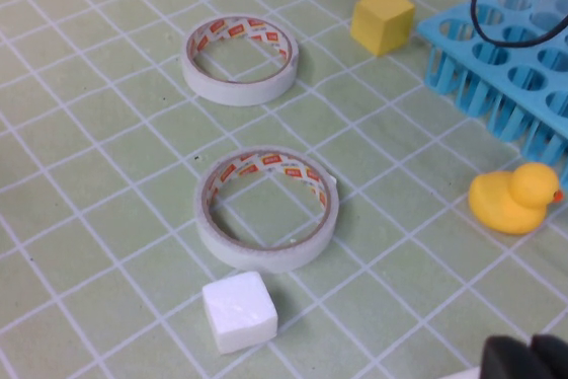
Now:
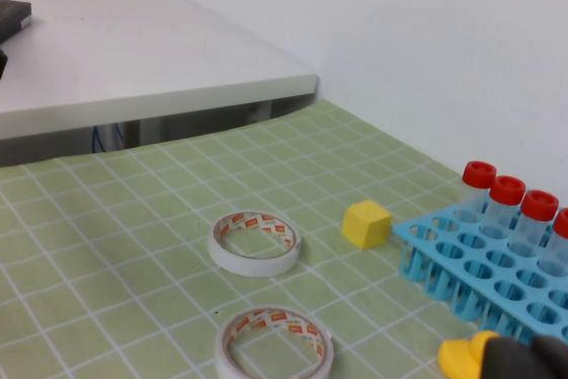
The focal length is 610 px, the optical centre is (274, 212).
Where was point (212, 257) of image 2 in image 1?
[188, 83]
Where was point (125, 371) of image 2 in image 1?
[89, 241]
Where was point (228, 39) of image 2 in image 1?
out of view
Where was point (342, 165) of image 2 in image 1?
out of view
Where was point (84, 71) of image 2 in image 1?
out of view
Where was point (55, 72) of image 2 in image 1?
out of view
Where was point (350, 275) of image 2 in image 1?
[362, 92]
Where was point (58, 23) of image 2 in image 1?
out of view
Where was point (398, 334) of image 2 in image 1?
[420, 168]
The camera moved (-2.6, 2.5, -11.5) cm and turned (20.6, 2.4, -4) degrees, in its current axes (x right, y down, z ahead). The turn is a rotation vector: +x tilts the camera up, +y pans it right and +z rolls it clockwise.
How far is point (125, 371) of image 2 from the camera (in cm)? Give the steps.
In image 1: (89, 241)
Lens distortion: small
With the camera's turn undone = (89, 241) rotated by (-20.6, -2.4, 4) degrees = (34, 461)
Disparity in x = 34 − 125 = -91 px
Pixels from centre = 34 − 274 = -240 px
Depth = (focal length × move right − pixels from centre × move ahead) ÷ disparity = (610 × (-2.6) − (-240) × (-11.5)) ÷ (-91) = (-1586 − 2760) ÷ (-91) = -4346 ÷ (-91) = 47.8 cm
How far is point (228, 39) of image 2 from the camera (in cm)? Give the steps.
In image 1: out of view, so can't triangulate
Depth ≈ 105.0 cm
